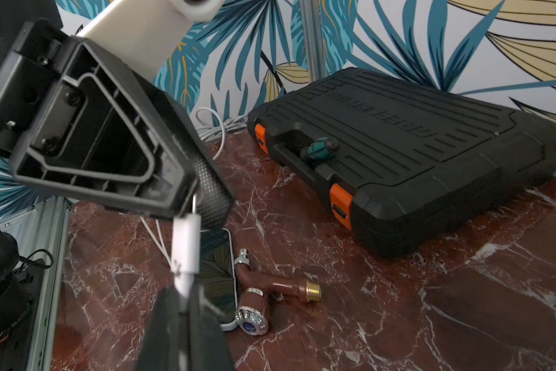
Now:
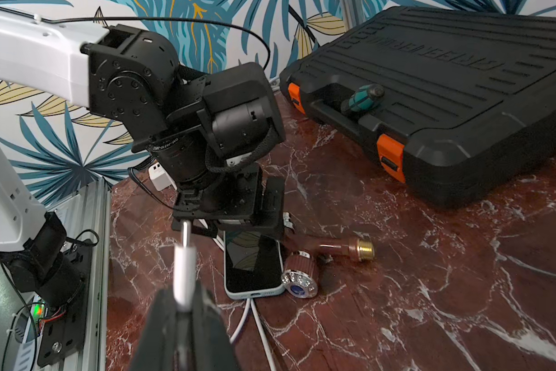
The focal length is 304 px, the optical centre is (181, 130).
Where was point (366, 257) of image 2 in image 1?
[313, 298]
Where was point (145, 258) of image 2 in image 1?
[99, 284]
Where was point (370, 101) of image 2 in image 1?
[326, 152]
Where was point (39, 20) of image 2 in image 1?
moved
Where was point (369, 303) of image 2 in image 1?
[313, 344]
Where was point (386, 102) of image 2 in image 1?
[339, 154]
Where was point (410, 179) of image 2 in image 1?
[356, 228]
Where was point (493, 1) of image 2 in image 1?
[431, 77]
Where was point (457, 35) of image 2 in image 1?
[401, 102]
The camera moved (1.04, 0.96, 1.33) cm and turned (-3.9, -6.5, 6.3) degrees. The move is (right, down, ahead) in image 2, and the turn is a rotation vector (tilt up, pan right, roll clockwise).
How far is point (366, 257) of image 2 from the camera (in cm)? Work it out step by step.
Match in image 1: (313, 298)
Lens distortion: small, but non-square pixels can throw off triangulation
Estimated depth ≈ 33.1 cm
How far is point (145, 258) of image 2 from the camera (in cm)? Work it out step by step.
Match in image 1: (99, 284)
Lens distortion: small, but non-square pixels can throw off triangulation
Estimated depth ≈ 50.4 cm
